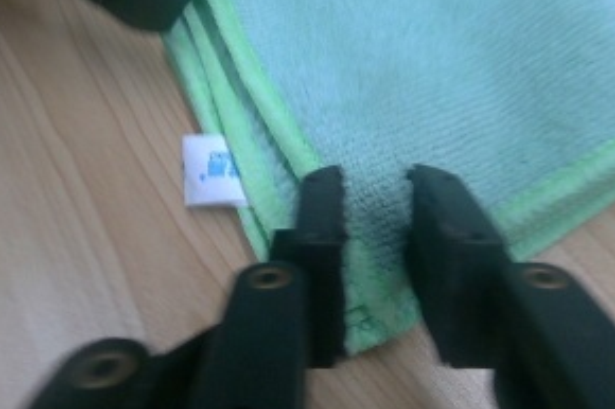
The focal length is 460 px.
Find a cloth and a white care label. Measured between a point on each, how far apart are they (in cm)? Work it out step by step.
Cloth: at (384, 47), depth ≈ 13.0 cm
White care label: at (213, 189), depth ≈ 13.4 cm
Gap in the image plane ≈ 6.4 cm
Depth gap = 13.4 − 13.0 = 0.4 cm
Straight-line distance = √(gap in the image plane² + depth gap²) = √(6.4² + 0.4²) = 6.4 cm
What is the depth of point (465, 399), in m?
0.11
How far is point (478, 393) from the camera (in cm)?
11.1
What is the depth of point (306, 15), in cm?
13.5
